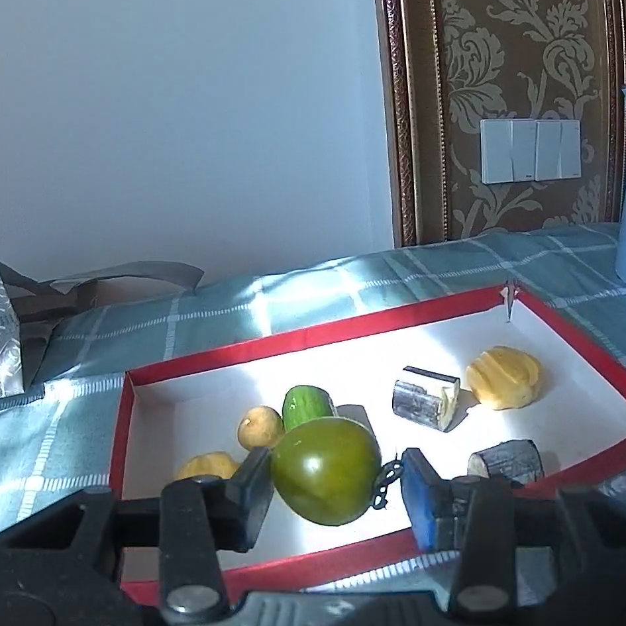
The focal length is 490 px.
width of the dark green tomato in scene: 31 mm
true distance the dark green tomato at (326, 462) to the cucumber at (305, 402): 150 mm
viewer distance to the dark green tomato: 134 mm
